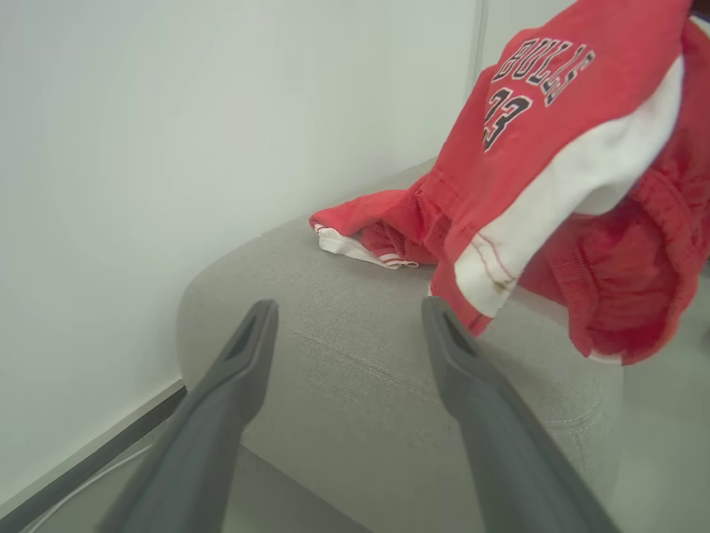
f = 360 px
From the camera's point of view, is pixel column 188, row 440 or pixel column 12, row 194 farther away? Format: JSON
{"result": "pixel column 12, row 194"}
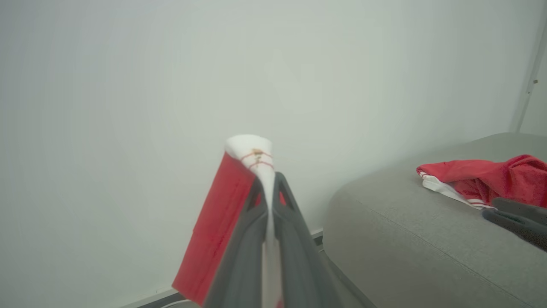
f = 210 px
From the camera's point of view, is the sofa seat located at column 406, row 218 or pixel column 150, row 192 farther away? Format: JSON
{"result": "pixel column 150, row 192"}
